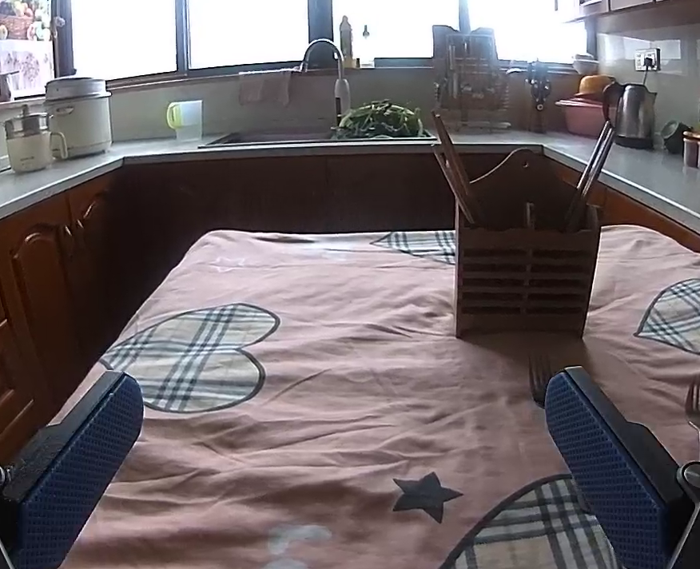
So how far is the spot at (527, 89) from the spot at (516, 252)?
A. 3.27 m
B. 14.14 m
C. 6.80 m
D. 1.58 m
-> D
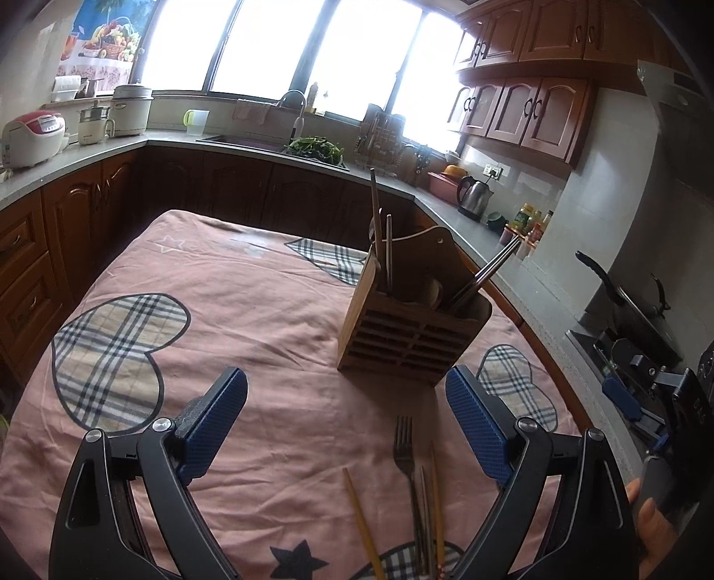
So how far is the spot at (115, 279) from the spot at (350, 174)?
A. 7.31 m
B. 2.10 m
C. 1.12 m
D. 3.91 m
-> C
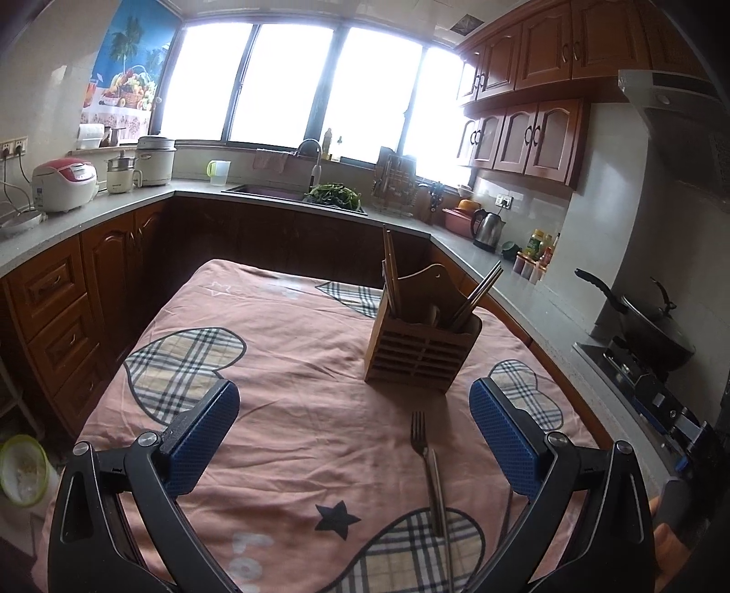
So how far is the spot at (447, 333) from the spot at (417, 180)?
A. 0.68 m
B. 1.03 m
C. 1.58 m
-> C
